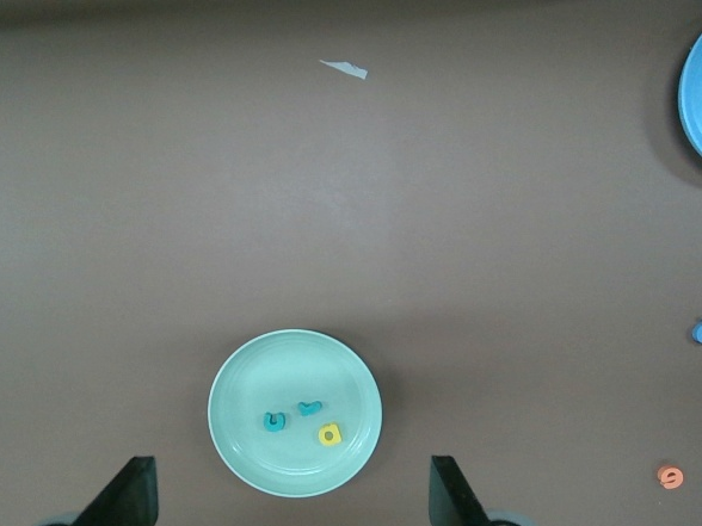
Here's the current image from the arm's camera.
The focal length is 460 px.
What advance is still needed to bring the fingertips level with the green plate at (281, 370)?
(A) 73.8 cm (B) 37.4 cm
B
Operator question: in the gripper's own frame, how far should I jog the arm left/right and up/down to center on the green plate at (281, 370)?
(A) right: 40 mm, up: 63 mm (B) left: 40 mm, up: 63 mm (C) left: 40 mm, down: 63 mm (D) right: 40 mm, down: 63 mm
C
